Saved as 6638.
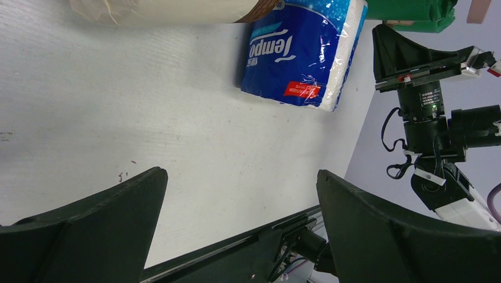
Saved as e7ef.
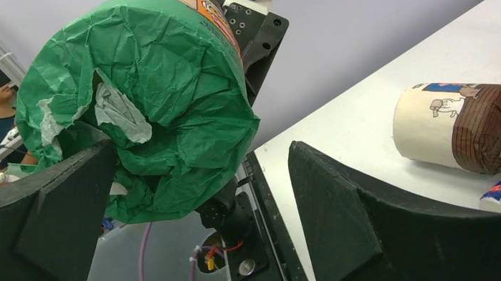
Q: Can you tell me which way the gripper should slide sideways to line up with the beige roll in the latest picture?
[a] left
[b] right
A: b
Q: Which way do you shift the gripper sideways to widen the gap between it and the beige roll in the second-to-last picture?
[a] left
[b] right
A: b
